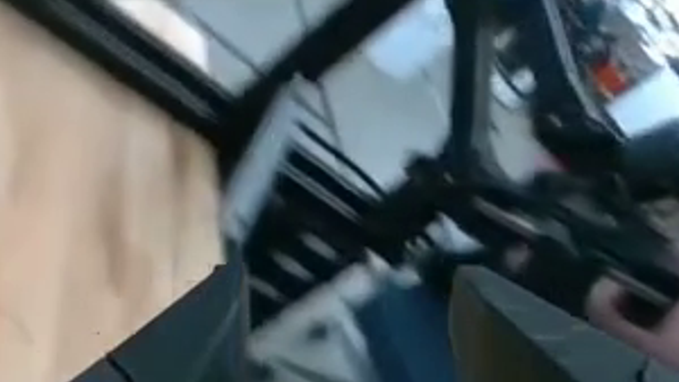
Query: From the camera, how far is point <555, 215> (inches)?
Result: 26.0
Query: What's the extra depth of point <270, 224> beyond point <191, 179> (inches)?
Result: 5.1
Query: Is point <91, 57> in excess of 40 inches from the lens? Write 1 for yes and 0 for no.
Result: 0
Query: How far away does point <279, 380> sit from the point where this was shot (inches)?
Result: 68.5
Query: Point <270, 224> and point <302, 236>: distance (inches)?
Result: 1.4
Query: For this image, determine the depth of point <302, 236>. In inches, please.
Result: 29.5
Query: How far are point <304, 177> and point <279, 380> from each other (inches)?
Result: 44.0
Query: Could you work out the distance between point <555, 215> and point <91, 57> (inches)?
Result: 16.6
